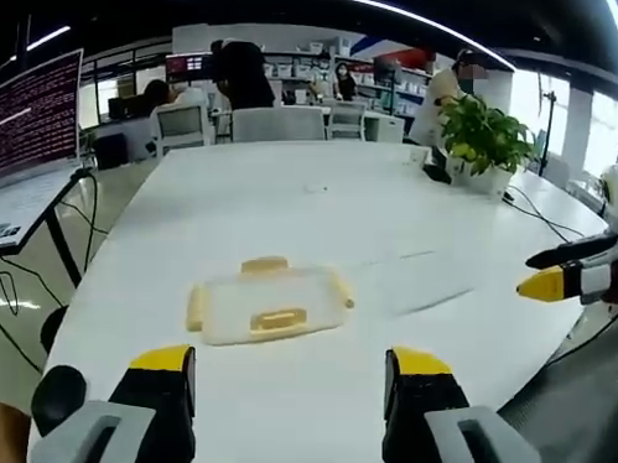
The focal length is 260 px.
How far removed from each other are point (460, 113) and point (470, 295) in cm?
67.5

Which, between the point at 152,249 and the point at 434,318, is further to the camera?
the point at 152,249

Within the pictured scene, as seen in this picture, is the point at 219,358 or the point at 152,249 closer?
the point at 219,358

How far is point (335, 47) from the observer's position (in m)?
4.646

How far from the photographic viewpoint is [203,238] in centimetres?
43.3

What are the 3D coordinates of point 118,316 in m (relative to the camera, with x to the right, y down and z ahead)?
(-0.248, 0.113, 0.263)

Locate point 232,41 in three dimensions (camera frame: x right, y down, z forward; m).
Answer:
(-0.712, -1.855, 1.974)

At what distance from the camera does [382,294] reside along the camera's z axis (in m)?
0.345

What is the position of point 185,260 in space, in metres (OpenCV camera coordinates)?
(-0.194, 0.046, 0.377)

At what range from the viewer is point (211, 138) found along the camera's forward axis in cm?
209.7

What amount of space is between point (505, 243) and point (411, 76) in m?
5.748

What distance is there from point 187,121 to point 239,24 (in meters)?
4.011

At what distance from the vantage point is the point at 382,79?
13.536ft

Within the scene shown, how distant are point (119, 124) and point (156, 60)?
1.828 m

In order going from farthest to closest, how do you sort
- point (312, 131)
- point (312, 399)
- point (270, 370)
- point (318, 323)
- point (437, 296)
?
point (312, 131) → point (437, 296) → point (318, 323) → point (270, 370) → point (312, 399)

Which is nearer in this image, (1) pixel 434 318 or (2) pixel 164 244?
(1) pixel 434 318

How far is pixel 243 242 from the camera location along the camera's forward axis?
43.2 cm

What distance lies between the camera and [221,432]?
172mm

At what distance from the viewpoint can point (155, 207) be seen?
53.2cm

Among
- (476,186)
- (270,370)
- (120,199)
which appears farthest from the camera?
(120,199)

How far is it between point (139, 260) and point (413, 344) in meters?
0.422

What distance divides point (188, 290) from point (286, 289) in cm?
13.5

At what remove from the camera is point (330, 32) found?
445.5 cm
